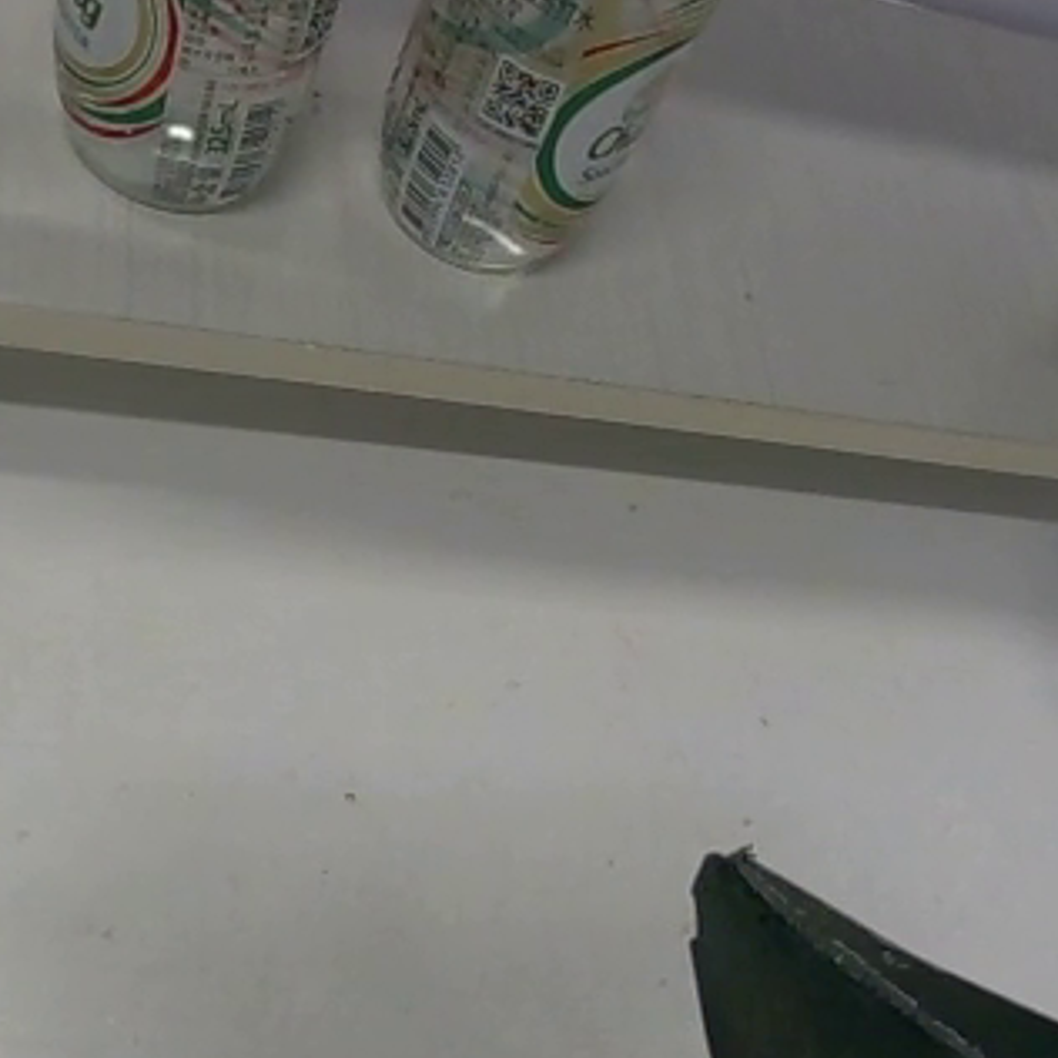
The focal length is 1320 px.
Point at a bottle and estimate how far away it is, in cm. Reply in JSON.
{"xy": [192, 18], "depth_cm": 28.4}
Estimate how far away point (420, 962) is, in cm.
34.8
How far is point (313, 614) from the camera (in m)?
0.381
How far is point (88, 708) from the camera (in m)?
0.350
